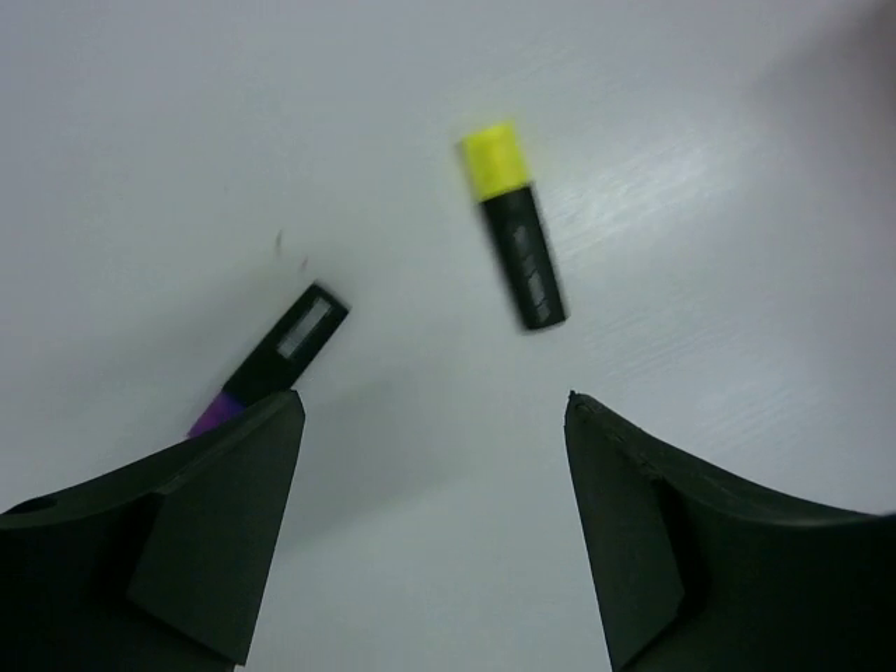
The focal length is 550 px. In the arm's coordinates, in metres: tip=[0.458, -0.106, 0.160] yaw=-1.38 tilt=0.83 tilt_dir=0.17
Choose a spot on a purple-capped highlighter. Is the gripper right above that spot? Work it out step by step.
Purple-capped highlighter: at (273, 357)
Going straight down, the gripper lands at: (432, 359)
Gap right in the image ≈ -0.080 m
Gap up in the image ≈ 0.002 m
Image right, in the arm's axes = (cos(yaw), sin(yaw)) = (cos(-1.38), sin(-1.38)) = (0.190, -0.982)
Image up, in the arm's axes = (-sin(yaw), cos(yaw)) = (0.982, 0.190)
Move = gap right · image right + gap up · image up = -0.080 · (0.190, -0.982) + 0.002 · (0.982, 0.190) = (-0.013, 0.079) m
New position = tip + move = (0.458, -0.106) + (-0.013, 0.079) = (0.445, -0.027) m
Length of the move = √((-0.013)² + 0.079²) = 0.080 m
Lined up (within 0.02 m)? 0.080 ≥ 0.02, so no
